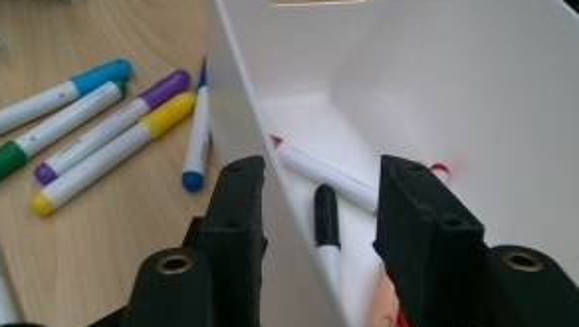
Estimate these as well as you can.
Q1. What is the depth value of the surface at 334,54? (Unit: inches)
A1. It's 13.3 inches away.

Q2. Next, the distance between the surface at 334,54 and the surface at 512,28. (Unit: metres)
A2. About 0.126 metres, straight-line.

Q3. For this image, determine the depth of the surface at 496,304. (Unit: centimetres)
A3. That's 6.4 centimetres.

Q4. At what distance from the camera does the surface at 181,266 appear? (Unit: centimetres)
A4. The camera is 6.9 centimetres from the surface at 181,266.

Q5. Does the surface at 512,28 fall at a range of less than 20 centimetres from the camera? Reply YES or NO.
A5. NO

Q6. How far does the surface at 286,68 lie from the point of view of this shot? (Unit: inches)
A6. Looks like 13.2 inches.

